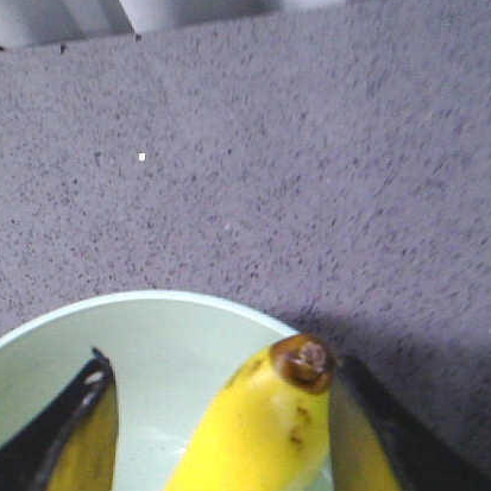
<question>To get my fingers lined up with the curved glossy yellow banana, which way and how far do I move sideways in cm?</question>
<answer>Best guess: 1.1 centimetres to the right.</answer>
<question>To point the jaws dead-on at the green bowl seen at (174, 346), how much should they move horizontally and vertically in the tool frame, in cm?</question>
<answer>Move the gripper 1.6 centimetres to the left and 4.5 centimetres down.</answer>
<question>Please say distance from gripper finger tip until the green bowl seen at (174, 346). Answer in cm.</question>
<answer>Close to 10.5 centimetres.</answer>
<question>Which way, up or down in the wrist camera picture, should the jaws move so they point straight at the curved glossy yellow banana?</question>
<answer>Should be down.</answer>
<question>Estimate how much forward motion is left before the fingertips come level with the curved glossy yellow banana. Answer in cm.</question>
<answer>3.0 centimetres.</answer>
